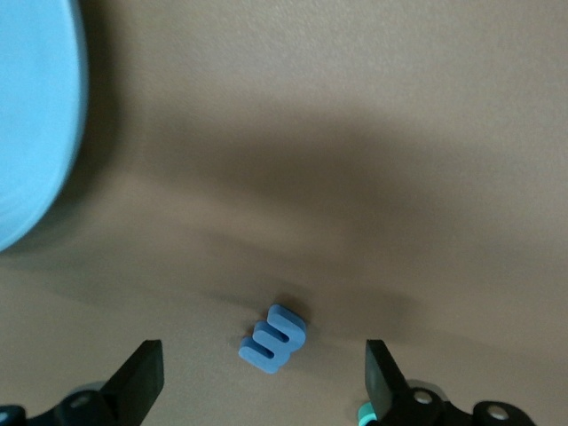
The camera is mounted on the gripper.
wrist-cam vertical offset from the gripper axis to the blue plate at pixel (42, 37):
133 mm up
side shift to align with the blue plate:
82 mm to the left
